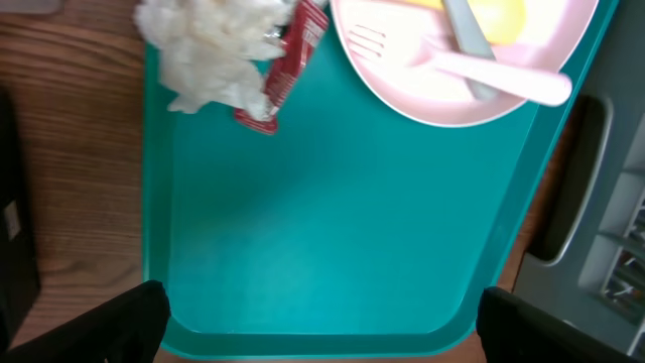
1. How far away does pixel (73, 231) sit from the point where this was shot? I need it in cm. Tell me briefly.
Measured from the camera, pixel (73, 231) is 23.2cm away.
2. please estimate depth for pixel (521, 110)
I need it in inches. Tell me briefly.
The distance from the camera to pixel (521, 110) is 10.3in.
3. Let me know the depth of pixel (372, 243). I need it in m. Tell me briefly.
Measured from the camera, pixel (372, 243) is 0.281m away.
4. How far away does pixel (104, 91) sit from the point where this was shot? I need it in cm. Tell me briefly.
From the viewpoint of this photo, pixel (104, 91) is 20.5cm away.
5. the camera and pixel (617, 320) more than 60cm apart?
Nope
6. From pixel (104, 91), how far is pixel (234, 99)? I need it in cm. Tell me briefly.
Measured point to point, pixel (104, 91) and pixel (234, 99) are 11.8cm apart.
